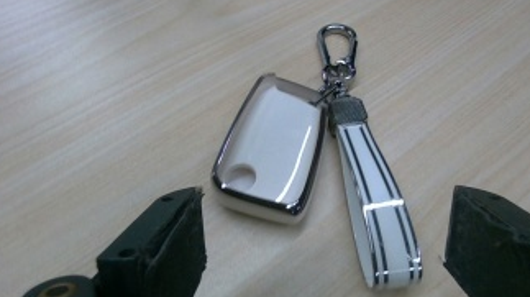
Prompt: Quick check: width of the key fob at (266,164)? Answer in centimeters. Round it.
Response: 4 centimeters.

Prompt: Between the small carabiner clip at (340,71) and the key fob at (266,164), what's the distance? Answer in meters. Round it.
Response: 0.07 meters.

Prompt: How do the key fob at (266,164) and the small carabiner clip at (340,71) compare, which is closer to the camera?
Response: The key fob.

